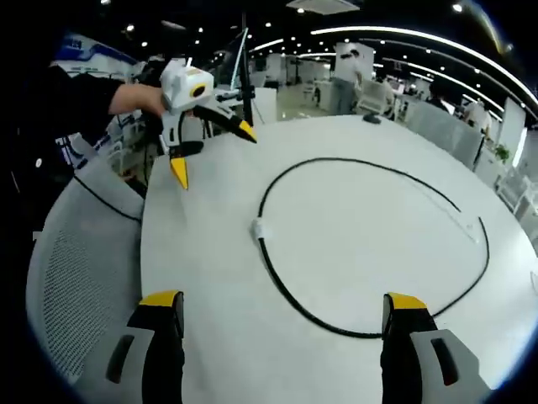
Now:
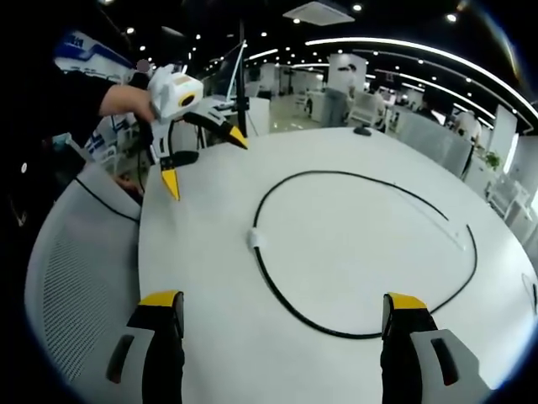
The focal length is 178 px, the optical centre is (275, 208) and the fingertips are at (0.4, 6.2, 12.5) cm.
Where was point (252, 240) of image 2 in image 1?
[257, 231]
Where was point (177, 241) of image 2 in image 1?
[183, 232]
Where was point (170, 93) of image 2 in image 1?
[182, 83]
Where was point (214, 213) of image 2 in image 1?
[220, 203]
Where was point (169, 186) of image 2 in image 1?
[178, 175]
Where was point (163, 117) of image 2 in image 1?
[174, 107]
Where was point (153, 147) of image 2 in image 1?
[163, 137]
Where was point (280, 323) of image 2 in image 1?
[284, 319]
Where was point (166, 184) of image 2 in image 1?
[175, 173]
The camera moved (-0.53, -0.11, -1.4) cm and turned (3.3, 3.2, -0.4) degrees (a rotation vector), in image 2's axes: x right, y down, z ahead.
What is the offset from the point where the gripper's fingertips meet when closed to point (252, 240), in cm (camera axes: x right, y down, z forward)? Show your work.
In image 1: (257, 231)
Lens distortion: small
Without the rotation = (257, 231) rotated by (-3.3, -3.2, 0.4) degrees = (246, 242)
Parallax in x = 246 - 252 = -6 px, too small to triangulate
Estimated depth ~ 26.7 cm
Right of the camera ~ -3.5 cm
Down from the camera ~ 5.0 cm
From the fingertips = (right, down, depth) - fingertips = (-3.5, 5.0, 26.7) - (0.4, 6.2, 12.5) = (-3.9, -1.2, 14.2) cm
Is that point where the fingertips would close? no
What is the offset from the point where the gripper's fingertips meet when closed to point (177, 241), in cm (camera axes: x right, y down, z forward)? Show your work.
In image 1: (183, 232)
Lens distortion: too large to triangulate
Estimated depth ~ 26.2 cm
Right of the camera ~ -16.3 cm
Down from the camera ~ 5.5 cm
From the fingertips = (right, down, depth) - fingertips = (-16.3, 5.5, 26.2) - (0.4, 6.2, 12.5) = (-16.7, -0.7, 13.7) cm
Is that point where the fingertips would close? no
